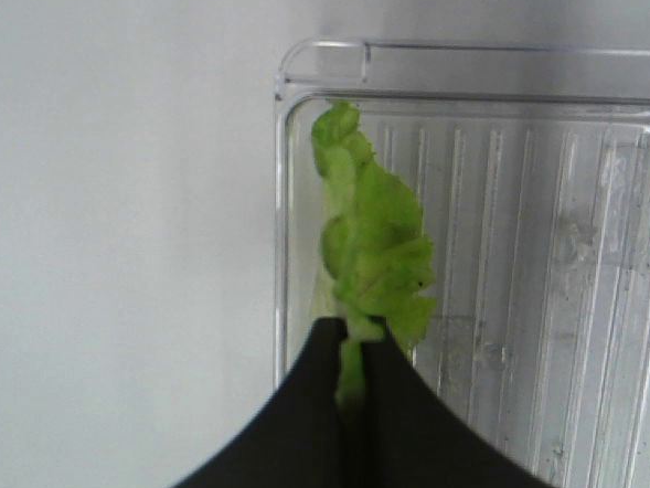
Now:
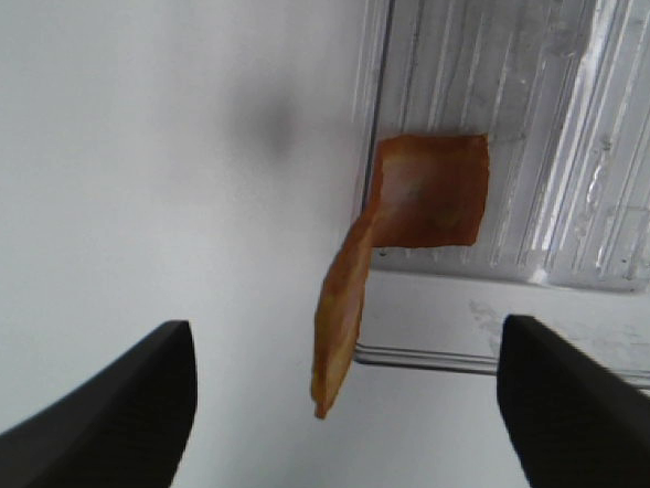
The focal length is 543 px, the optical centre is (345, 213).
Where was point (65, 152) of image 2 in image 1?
[30, 483]
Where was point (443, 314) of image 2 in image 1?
out of view
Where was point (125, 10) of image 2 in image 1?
[77, 362]
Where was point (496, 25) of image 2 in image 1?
[424, 349]
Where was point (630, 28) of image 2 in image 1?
[560, 343]
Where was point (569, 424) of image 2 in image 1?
on the gripper
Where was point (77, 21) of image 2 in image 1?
[36, 374]
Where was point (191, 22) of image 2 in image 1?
[137, 367]
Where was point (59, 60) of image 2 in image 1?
[21, 406]
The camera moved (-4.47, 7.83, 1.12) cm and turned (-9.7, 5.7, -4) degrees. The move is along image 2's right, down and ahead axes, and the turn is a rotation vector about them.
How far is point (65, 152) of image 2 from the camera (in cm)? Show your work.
Match in image 1: (30, 483)
Lens distortion: small
With the camera's turn undone = (30, 483) rotated by (9.7, -5.7, 4) degrees = (-38, 366)
Shift in y = 366 - 152 = 214 px
Pixels from centre = 366 - 213 = 153 px
Depth = (focal length * move down - pixels from centre * move ahead) / shift = (543 * 7.83 - 153 * 1.12) / 214 = (4251.69 - 171.36) / 214 = 4080.33 / 214 = 19.1 cm
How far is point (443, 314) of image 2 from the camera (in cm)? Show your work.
Match in image 1: out of view, so can't triangulate
Depth ~ 19.5 cm
